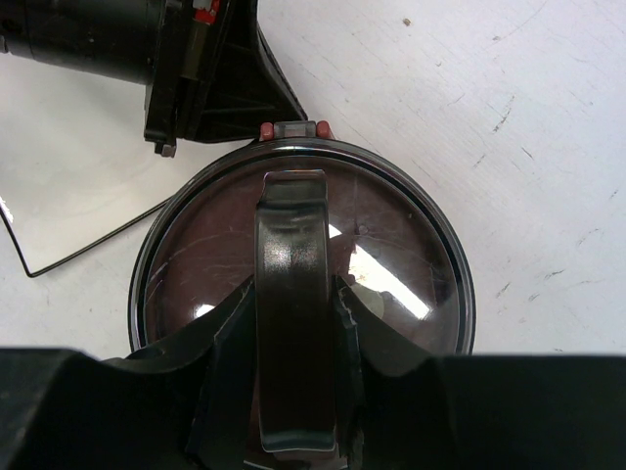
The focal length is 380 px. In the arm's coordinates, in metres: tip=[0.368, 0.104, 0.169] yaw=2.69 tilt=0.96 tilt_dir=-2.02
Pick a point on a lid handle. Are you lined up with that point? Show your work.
Lid handle: at (290, 224)
Where the gripper would land if lowered straight down: (297, 283)
Error right in the image ≈ -0.001 m
Error up in the image ≈ 0.020 m
Image right, in the arm's axes = (cos(yaw), sin(yaw)) = (cos(2.69), sin(2.69)) = (-0.900, 0.436)
Image up, in the arm's axes = (-sin(yaw), cos(yaw)) = (-0.436, -0.900)
Move = error right × image right + error up × image up = -0.001 × (-0.900, 0.436) + 0.020 × (-0.436, -0.900) = (-0.008, -0.018) m
New position = tip + move = (0.368, 0.104) + (-0.008, -0.018) = (0.360, 0.086) m
Length of the move = √((-0.008)² + (-0.018)²) = 0.01970 m
Lined up (within 0.02 m)? 0.01970 < 0.02, so yes
